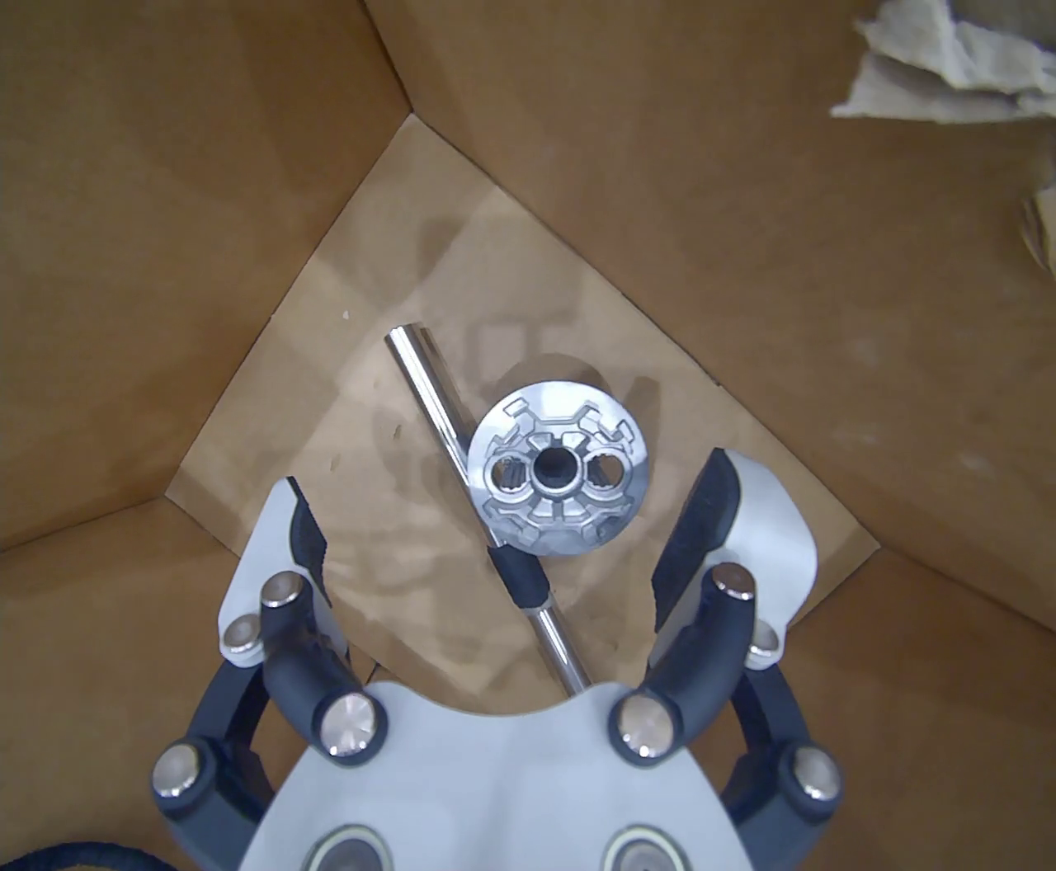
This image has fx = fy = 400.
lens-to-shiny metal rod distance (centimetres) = 17
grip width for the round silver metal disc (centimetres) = 5
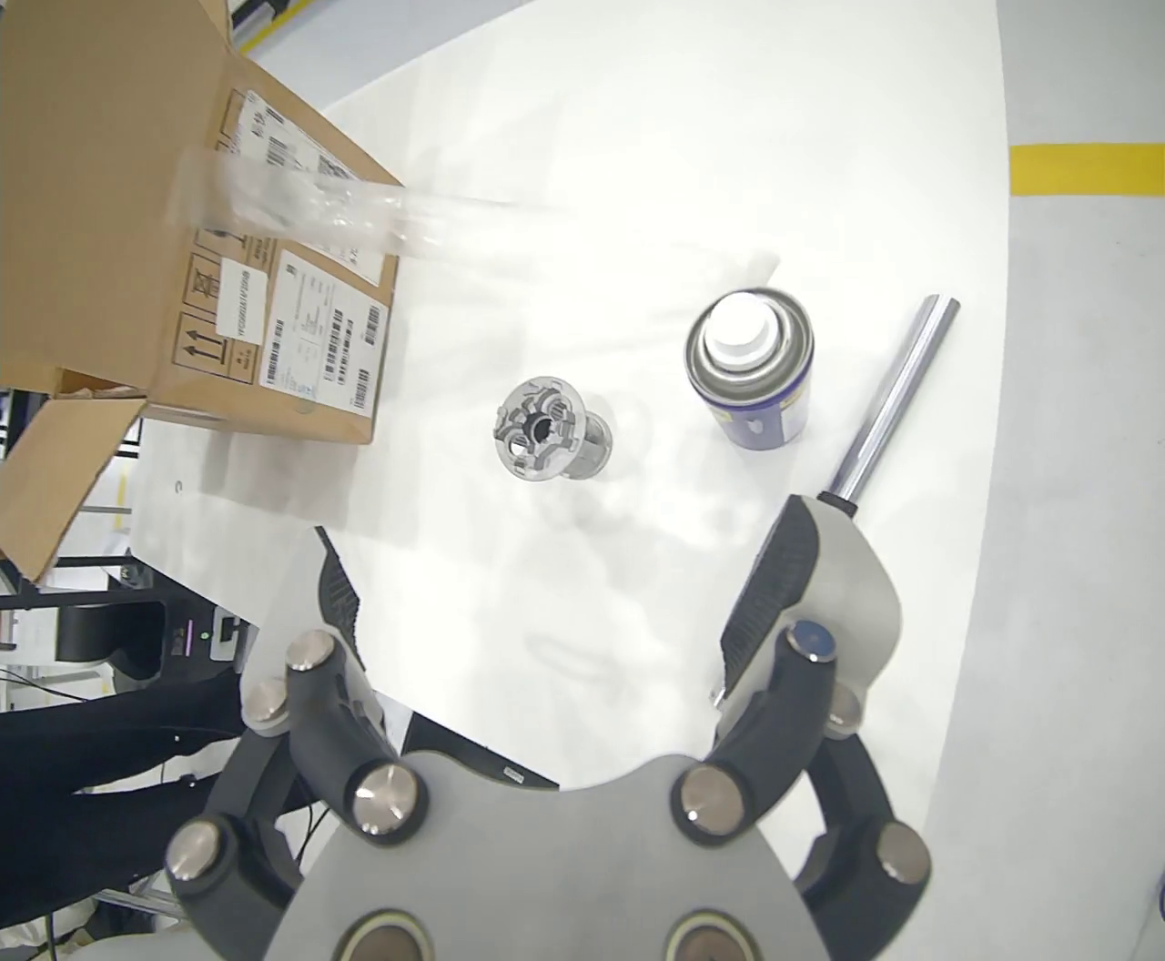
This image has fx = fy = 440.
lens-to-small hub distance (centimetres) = 24
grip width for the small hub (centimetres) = 7
